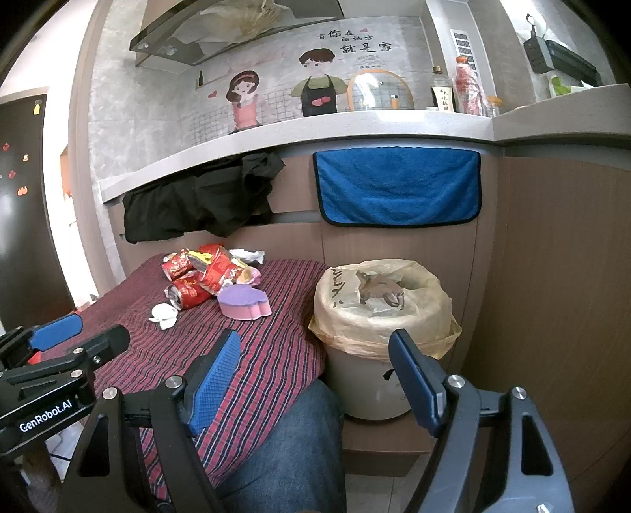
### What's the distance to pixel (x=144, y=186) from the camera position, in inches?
Around 25.0in.

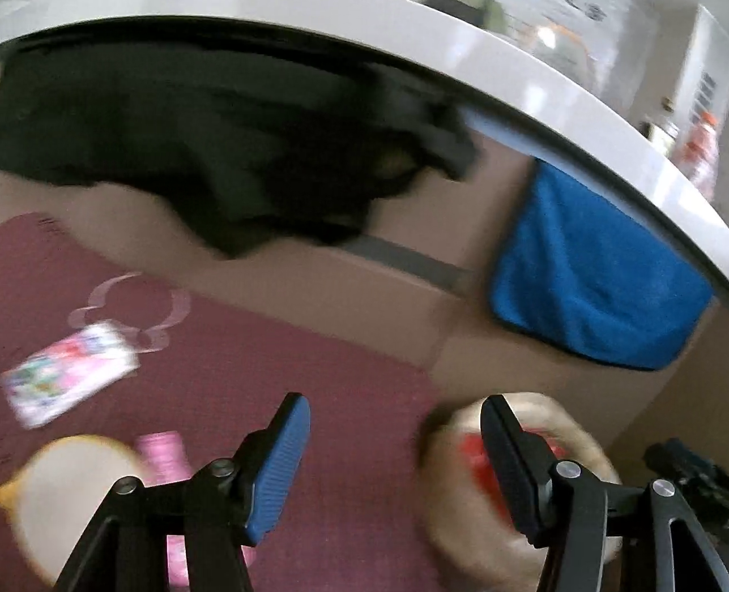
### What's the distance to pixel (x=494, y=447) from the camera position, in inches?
Around 3.7in.

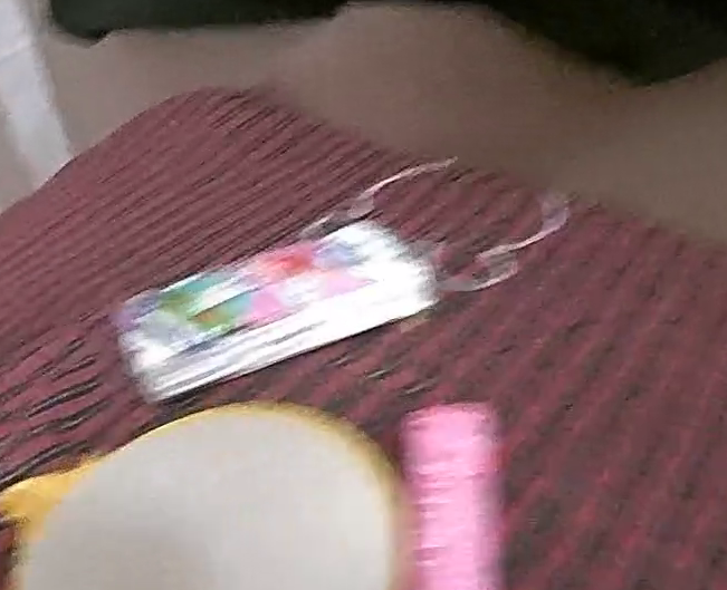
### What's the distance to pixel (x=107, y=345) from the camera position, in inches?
Around 11.1in.

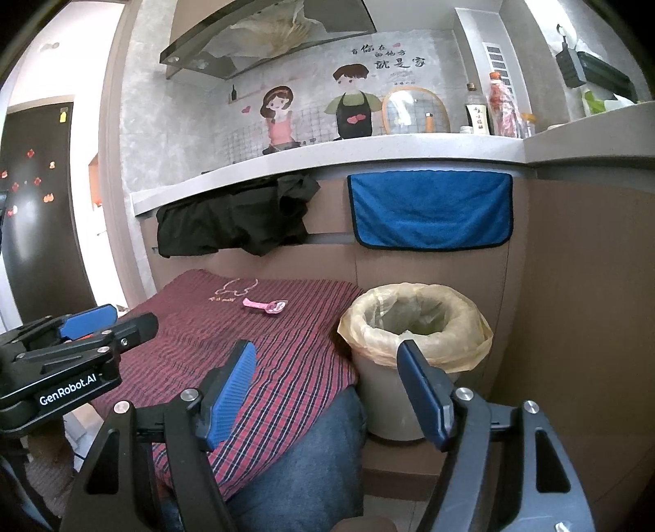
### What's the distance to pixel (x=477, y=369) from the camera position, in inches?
Around 22.6in.

